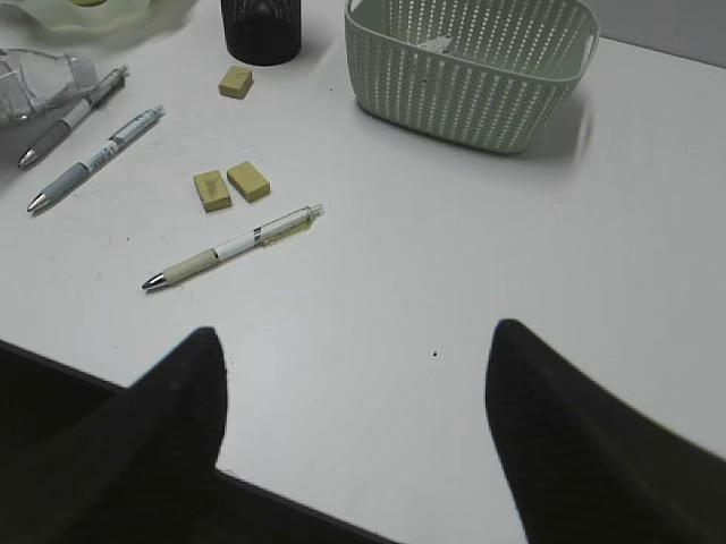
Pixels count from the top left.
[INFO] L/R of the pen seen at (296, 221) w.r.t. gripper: left
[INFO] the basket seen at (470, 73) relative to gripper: right by 4 inches, up by 1 inch and forward by 14 inches
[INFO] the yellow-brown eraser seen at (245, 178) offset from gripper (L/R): left by 3 inches
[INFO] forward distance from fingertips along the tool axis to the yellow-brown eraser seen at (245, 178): 13 inches
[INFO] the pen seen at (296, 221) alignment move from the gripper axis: left by 2 inches, down by 3 inches
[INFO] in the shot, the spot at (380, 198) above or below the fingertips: above
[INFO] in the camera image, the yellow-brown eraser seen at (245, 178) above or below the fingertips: above
